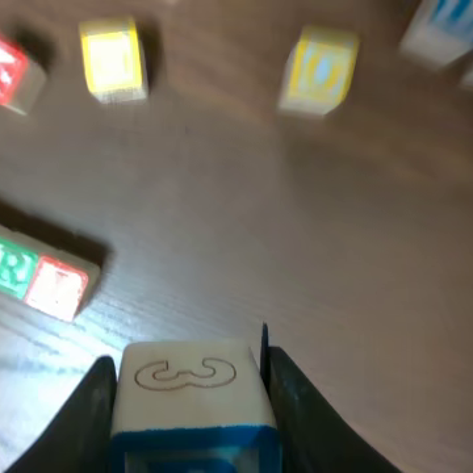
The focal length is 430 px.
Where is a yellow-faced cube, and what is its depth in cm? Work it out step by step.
Position in the image: (321, 63)
Opposite edges: (286, 65), (351, 78)
Span in pixels = √((351 − 286)² + (78 − 65)²) = 66 px
Actual span ≈ 3.4 cm
Distance from the camera = focal length × actual span ÷ span in pixels = 430 × 3.4 ÷ 66 = 22.2 cm
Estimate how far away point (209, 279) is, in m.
0.265
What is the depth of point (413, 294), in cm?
25.9
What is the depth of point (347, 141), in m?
0.254
